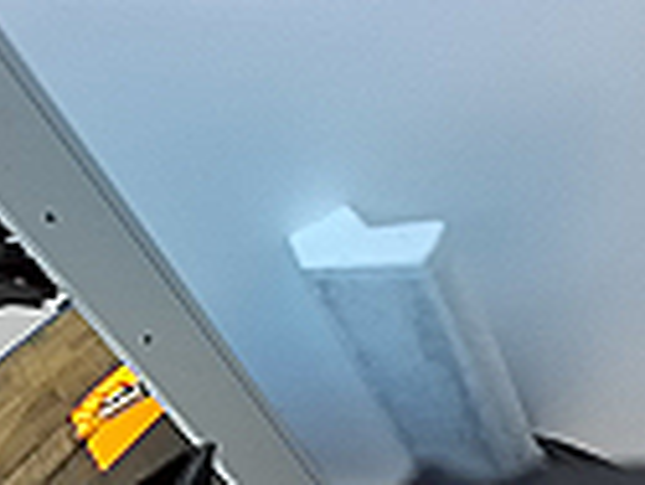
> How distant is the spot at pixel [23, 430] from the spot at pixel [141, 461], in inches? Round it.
Around 38 inches
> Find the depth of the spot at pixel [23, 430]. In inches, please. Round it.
Around 83 inches
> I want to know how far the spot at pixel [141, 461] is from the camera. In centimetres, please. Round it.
Around 163 centimetres
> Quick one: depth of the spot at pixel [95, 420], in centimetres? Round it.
Around 193 centimetres
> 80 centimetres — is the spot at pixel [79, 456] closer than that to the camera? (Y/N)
N
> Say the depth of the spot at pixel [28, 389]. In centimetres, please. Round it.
Around 243 centimetres
